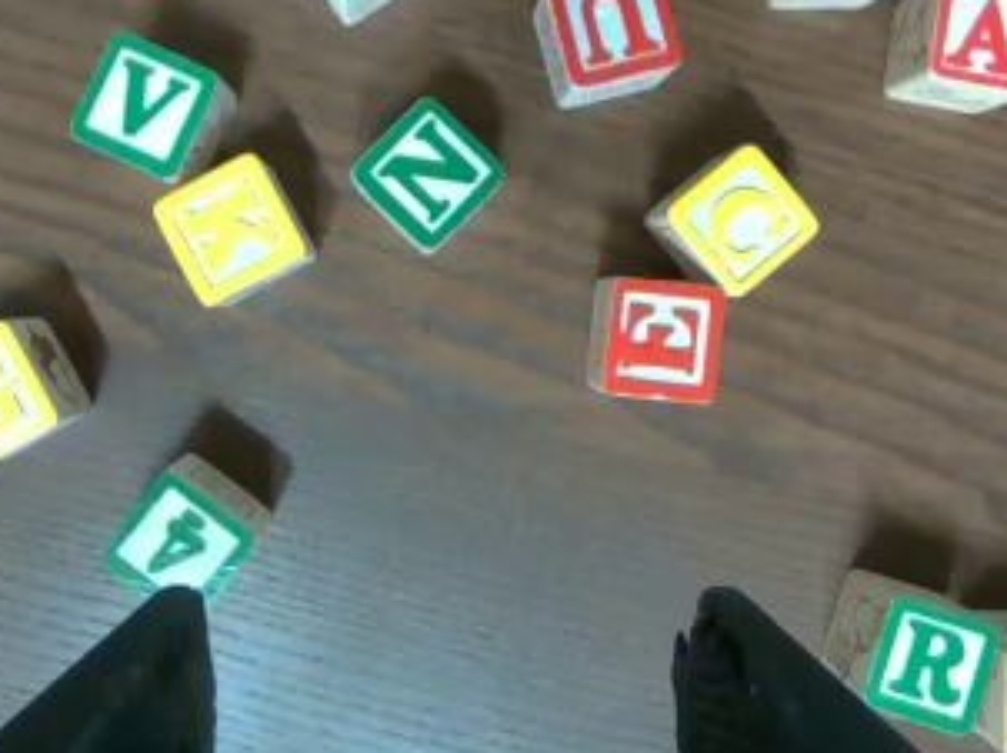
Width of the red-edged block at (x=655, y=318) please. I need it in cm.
3.2
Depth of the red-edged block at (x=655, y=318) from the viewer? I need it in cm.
27.8
